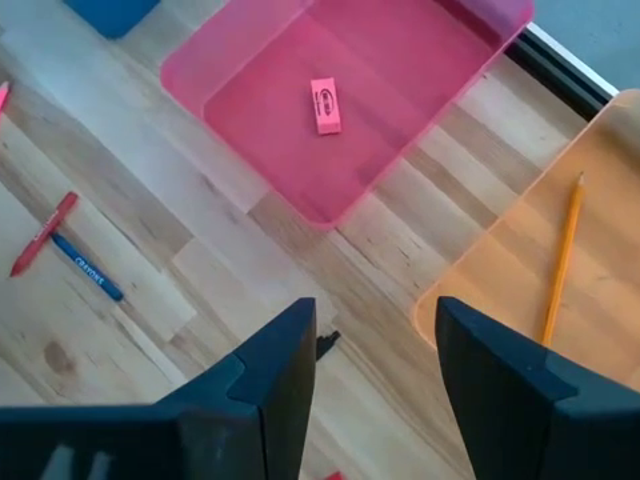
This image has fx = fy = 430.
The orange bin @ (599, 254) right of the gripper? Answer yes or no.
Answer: yes
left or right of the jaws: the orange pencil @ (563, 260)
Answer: Hmm, right.
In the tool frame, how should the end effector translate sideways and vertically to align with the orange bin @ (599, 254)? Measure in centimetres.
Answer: Go 21.4 centimetres right and 8.6 centimetres down.
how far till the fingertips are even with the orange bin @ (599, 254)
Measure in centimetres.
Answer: 25.0 centimetres along the approach axis.
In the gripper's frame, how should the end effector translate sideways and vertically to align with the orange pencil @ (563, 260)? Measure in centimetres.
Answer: You'd move 17.9 centimetres right and 8.9 centimetres down.
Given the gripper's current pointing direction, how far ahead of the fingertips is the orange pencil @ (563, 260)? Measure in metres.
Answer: Around 0.243 metres forward.
